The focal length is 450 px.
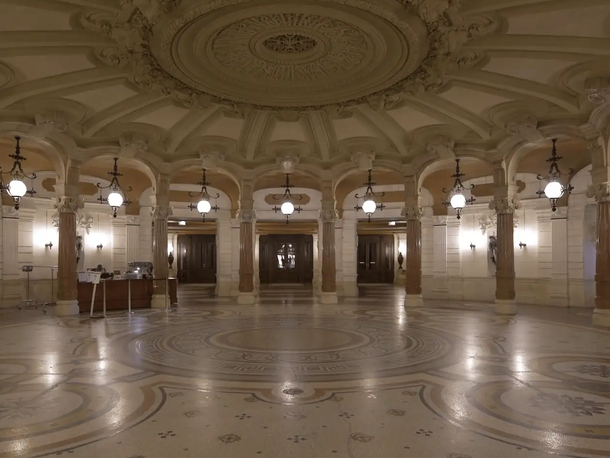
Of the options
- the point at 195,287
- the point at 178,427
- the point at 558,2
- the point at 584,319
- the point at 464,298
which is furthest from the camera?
the point at 195,287

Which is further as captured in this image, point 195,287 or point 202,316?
point 195,287

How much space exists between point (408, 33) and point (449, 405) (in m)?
5.68

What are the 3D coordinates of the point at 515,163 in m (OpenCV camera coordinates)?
(5.71, -1.78, 12.32)

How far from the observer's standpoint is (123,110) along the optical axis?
10.8m

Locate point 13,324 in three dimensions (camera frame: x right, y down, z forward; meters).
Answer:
(-6.51, 2.13, 10.15)

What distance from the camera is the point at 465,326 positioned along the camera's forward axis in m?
9.74

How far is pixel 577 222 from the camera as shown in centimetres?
1392

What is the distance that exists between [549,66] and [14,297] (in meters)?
15.6

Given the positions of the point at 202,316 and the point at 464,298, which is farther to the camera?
the point at 464,298

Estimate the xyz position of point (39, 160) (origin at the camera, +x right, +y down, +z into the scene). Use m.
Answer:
(-8.58, -2.21, 14.64)

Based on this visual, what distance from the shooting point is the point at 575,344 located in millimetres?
7616

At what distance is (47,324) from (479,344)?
29.6 feet

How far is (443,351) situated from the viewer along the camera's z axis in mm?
7121

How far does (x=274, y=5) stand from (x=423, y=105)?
5310 millimetres

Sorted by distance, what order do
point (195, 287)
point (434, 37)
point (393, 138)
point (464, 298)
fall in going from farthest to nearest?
point (195, 287) > point (464, 298) > point (393, 138) > point (434, 37)

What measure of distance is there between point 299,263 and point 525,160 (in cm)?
1571

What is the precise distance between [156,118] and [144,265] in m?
5.22

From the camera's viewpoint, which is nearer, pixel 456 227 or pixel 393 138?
pixel 393 138

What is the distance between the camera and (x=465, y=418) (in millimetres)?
4136

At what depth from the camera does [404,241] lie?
28.3m

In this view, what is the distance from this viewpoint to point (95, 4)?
636cm

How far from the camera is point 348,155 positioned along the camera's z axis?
14.0 meters
